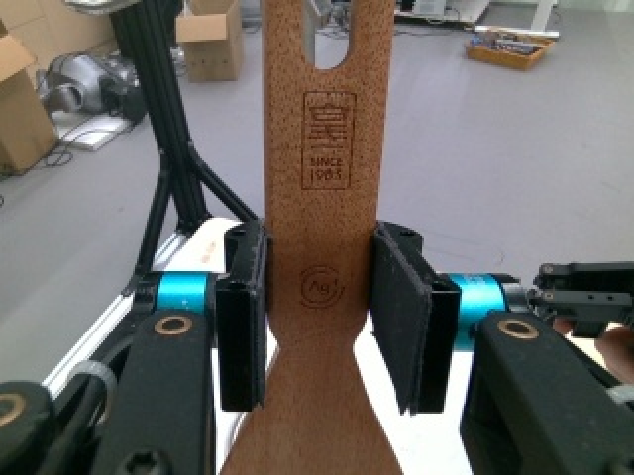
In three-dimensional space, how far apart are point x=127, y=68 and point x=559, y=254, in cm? 223.5
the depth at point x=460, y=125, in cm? 203.3
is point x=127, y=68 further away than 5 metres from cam No
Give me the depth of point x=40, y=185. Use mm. 1737
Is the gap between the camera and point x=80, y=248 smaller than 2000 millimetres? Yes
